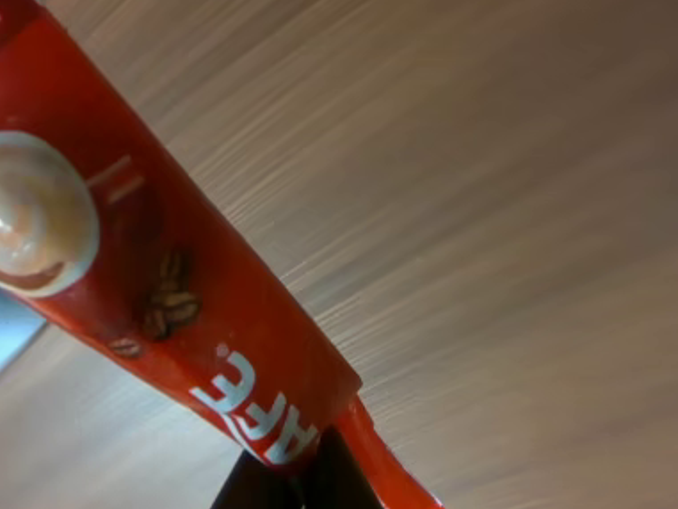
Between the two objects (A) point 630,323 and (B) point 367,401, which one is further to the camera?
(B) point 367,401

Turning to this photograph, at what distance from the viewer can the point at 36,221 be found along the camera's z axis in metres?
0.049

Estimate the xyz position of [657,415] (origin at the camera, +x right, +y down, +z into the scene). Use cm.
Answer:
(12.4, 6.3, 23.5)

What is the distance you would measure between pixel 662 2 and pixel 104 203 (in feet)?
0.785

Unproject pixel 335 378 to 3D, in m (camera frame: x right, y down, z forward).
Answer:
(-0.001, 0.017, 0.082)

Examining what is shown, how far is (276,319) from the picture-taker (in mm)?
71

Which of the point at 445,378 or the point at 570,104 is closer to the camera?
the point at 570,104

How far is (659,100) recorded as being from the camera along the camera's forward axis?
225 mm

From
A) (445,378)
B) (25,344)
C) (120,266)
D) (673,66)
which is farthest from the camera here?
(25,344)

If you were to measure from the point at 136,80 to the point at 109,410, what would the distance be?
180mm

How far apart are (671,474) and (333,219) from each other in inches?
6.67

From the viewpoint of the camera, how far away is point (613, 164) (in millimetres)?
232

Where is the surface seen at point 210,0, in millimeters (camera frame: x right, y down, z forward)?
(-63, -124, 275)

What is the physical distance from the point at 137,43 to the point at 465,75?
16.7cm

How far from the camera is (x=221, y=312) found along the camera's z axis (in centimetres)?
6.4

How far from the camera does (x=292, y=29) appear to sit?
0.868ft

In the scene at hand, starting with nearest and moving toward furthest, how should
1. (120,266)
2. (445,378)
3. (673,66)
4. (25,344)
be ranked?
(120,266) → (673,66) → (445,378) → (25,344)

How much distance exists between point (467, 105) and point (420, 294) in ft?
0.272

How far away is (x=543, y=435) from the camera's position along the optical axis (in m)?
0.248

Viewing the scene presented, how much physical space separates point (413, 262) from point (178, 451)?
0.161 metres

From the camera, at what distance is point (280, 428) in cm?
7.2

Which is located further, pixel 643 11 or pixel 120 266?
pixel 643 11

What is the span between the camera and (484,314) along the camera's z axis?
251 millimetres
